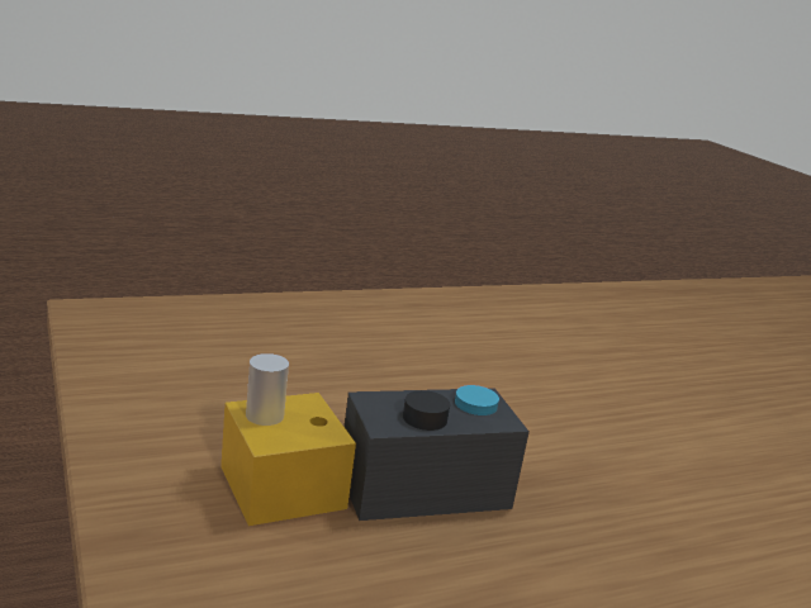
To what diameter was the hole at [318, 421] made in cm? about 1.1 cm
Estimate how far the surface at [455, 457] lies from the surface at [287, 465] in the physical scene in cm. about 10.2 cm
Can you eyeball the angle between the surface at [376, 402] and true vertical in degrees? about 90 degrees
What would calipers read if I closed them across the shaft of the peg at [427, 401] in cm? about 2.8 cm
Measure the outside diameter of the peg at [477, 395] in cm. about 2.8 cm
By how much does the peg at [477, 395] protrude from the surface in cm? about 0.7 cm
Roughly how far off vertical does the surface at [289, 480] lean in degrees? about 0 degrees
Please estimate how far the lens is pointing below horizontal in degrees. about 22 degrees
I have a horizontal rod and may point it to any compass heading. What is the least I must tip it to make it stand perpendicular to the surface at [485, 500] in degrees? about 0 degrees
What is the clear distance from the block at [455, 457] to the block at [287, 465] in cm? about 0.4 cm
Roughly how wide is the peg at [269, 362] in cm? about 2.3 cm
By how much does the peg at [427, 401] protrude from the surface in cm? about 1.2 cm
